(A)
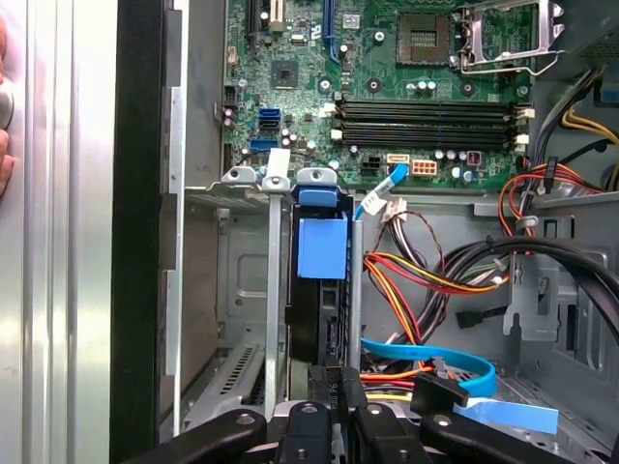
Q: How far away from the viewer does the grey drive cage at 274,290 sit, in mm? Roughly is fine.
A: Depth: 174 mm.
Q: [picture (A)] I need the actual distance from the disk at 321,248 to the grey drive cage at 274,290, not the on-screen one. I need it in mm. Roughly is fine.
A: Approximately 29 mm.
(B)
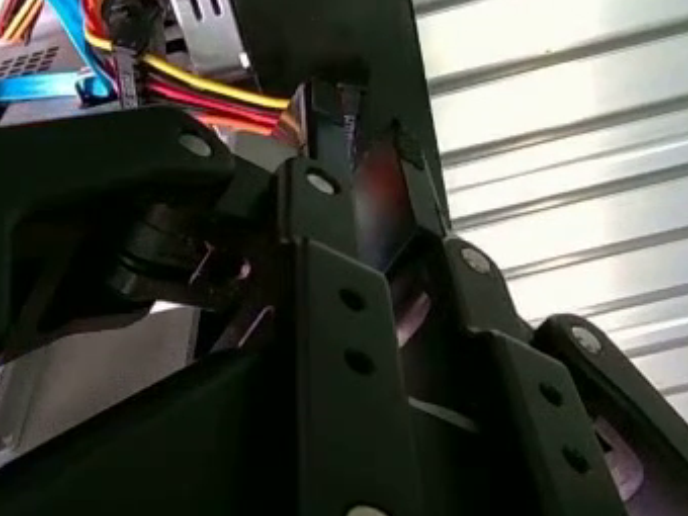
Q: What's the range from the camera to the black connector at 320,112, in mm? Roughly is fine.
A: That's 151 mm.
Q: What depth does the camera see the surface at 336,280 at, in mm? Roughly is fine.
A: Roughly 97 mm.
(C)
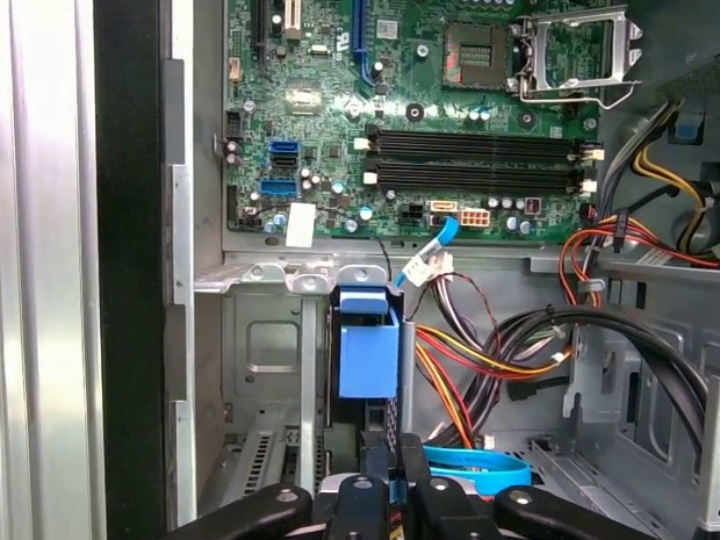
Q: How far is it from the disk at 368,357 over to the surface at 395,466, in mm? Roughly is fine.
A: About 39 mm, straight-line.
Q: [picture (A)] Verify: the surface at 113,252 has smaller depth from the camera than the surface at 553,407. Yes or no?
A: yes
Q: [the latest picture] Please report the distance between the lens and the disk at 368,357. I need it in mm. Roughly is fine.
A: It's about 166 mm away.
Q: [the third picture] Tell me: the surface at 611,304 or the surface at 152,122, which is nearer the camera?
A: The surface at 152,122, it seems.
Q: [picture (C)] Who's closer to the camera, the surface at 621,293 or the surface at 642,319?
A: The surface at 642,319 is nearer.
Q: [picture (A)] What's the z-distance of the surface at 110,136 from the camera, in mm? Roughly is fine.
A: About 334 mm from the camera.
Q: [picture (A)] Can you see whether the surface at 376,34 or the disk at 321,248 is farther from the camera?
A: It's the surface at 376,34.
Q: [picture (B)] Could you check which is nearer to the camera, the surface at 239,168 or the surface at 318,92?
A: The surface at 239,168 is nearer.
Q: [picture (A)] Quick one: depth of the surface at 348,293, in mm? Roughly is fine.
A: Approximately 181 mm.
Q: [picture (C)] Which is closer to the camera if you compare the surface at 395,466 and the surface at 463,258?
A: The surface at 395,466 is the nearer one.
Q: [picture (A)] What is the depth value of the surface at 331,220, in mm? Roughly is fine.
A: It's roughly 170 mm from the lens.
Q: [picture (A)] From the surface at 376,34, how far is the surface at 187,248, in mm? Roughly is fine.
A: My estimate is 228 mm.
